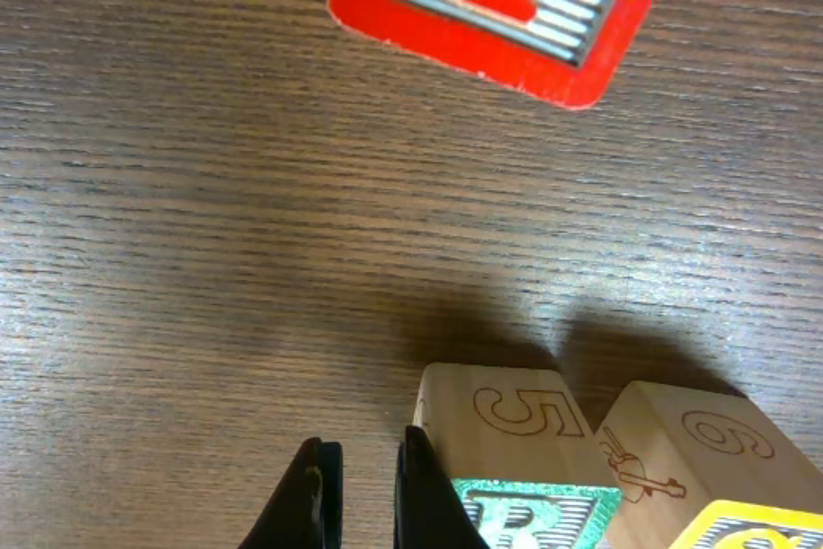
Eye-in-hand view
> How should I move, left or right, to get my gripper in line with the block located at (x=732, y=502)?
right
